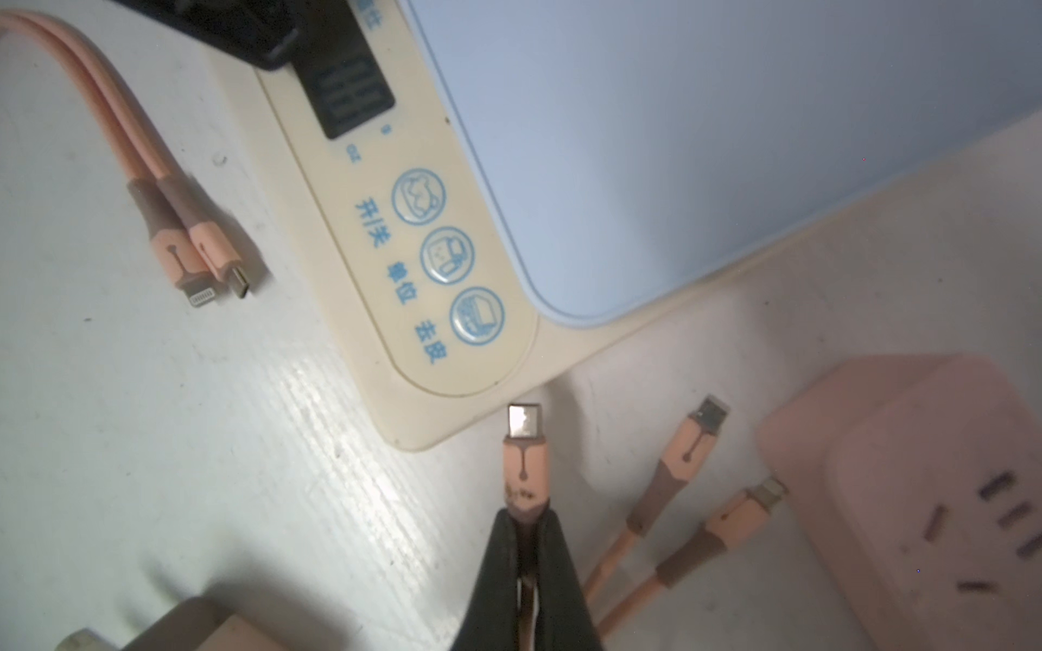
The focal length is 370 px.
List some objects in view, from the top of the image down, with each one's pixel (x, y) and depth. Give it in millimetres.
- digital kitchen scale: [477, 200], 88 mm
- brown plastic object: [705, 546], 98 mm

